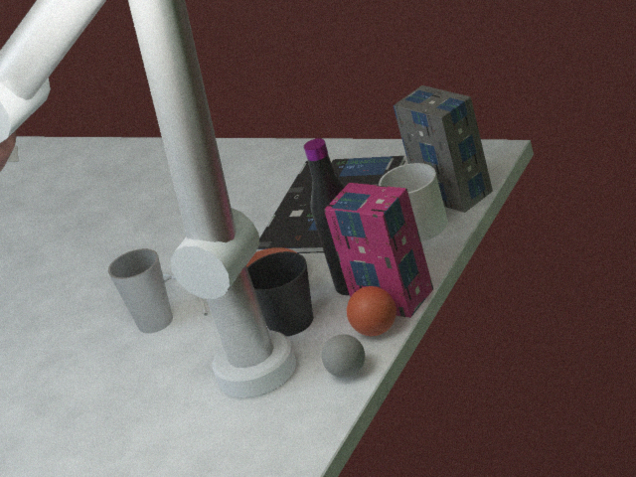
- How far does the ball at (x=371, y=311) lie from the point of view of this shot (feet)?
- 6.9 feet
- How far away from the viewer does the cup at (x=142, y=288) sit (feet)?
- 7.3 feet
- I want the one farther from the camera, the spot at pixel (x=328, y=224) or the spot at pixel (x=597, y=429).
- the spot at pixel (x=597, y=429)
- Between the ball at (x=371, y=311) and the box at (x=445, y=143), how far is it (feet)?
- 1.0 feet
- Tell me if the spot at pixel (x=303, y=203) is nearer to the camera than 5 feet. Answer yes or no.
- no
- From the camera's point of view, is the spot at pixel (x=186, y=123) more than 10 feet away? Answer yes or no.
- no
